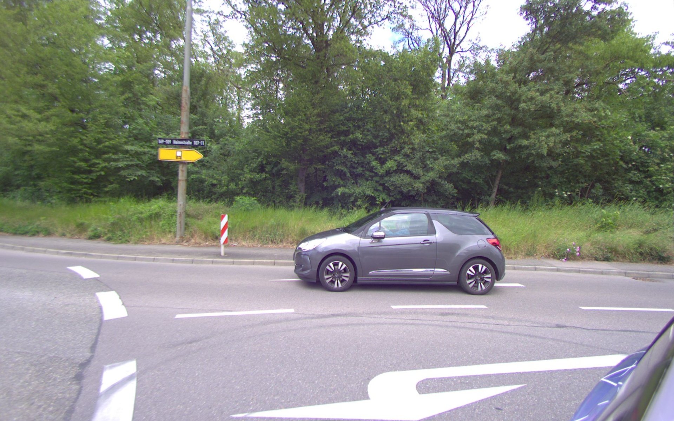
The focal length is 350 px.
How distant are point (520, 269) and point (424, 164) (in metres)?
6.50

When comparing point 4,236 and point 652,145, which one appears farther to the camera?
point 652,145

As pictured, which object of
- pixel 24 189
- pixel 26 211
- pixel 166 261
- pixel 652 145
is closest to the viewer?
pixel 166 261

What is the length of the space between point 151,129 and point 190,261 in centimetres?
1070

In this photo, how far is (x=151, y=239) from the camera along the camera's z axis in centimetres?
1094

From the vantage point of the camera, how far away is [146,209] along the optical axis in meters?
11.5

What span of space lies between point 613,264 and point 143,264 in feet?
37.4

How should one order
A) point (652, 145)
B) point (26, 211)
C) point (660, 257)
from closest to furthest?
point (660, 257) < point (652, 145) < point (26, 211)

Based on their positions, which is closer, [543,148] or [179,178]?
[543,148]

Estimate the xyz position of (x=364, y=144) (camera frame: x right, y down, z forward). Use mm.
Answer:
(1433, -2683, 15675)

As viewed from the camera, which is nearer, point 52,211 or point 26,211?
point 52,211

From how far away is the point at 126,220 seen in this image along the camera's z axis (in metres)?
11.5

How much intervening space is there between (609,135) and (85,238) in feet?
60.4

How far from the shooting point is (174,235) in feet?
36.4

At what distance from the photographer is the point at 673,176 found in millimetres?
11953

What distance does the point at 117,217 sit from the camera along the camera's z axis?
1147 centimetres

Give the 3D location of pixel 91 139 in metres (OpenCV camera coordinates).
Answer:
(-9.86, -2.66, 14.25)

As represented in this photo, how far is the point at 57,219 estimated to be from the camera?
40.3 feet

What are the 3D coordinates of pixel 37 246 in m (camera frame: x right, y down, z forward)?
(-8.21, 1.06, 9.70)

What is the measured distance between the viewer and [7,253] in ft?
29.9

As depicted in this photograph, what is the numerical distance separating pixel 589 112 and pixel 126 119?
1870 cm

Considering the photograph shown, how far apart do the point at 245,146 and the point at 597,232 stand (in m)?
13.2

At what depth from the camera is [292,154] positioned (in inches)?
579
